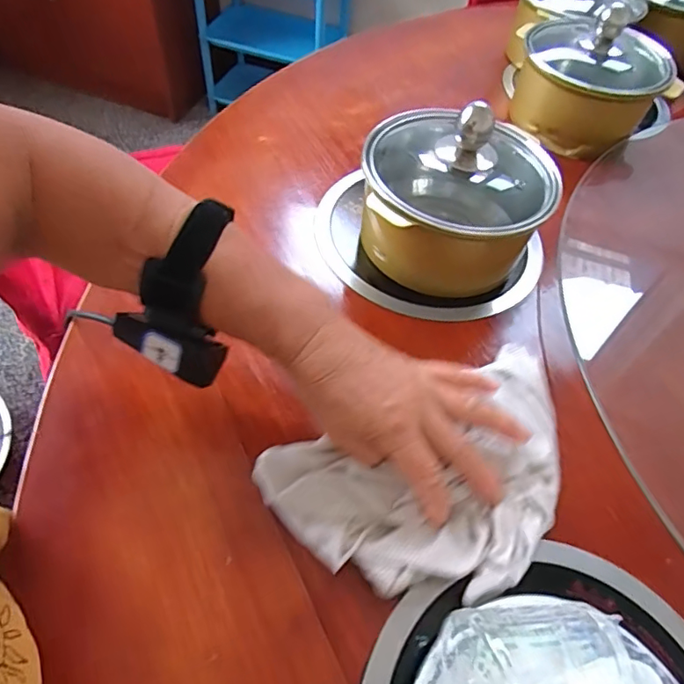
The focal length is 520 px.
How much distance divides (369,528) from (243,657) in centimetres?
9.8

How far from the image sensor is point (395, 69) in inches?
25.86

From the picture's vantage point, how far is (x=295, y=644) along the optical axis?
0.29 m

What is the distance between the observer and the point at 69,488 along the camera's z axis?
33.4cm

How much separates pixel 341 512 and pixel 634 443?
67.06 inches

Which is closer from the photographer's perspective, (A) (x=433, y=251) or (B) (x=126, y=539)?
(B) (x=126, y=539)

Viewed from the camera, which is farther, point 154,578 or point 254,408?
point 254,408

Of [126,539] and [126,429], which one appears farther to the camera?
[126,429]

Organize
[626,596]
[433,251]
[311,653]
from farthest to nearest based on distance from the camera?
[433,251] > [626,596] > [311,653]

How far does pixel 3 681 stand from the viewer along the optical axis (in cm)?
21.5

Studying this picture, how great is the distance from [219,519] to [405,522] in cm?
11.7

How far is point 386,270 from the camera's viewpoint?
0.47 meters

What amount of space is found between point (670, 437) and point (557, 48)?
4.508 feet

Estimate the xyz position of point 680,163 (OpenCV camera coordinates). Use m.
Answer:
(0.579, -0.306, 0.879)

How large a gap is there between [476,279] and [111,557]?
13.50 inches

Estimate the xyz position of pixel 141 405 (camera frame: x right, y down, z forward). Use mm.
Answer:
(-143, 45, 371)

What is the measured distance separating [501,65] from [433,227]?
1.678 ft

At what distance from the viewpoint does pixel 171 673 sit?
282 millimetres

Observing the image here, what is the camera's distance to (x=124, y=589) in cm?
30.4

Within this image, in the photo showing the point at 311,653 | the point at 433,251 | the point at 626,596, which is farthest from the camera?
the point at 433,251

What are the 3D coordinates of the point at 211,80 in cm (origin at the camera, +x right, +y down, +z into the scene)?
(-49.6, -99.4, 196.6)

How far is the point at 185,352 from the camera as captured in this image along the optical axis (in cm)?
32.9

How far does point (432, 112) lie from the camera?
477mm
